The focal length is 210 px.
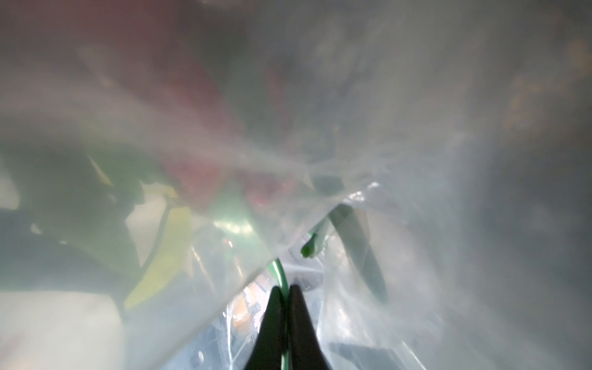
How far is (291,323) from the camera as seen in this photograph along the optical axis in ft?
0.238

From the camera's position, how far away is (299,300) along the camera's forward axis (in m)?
0.083

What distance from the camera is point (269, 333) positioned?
0.067m

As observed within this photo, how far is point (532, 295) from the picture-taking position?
0.059 m

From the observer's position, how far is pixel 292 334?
69mm
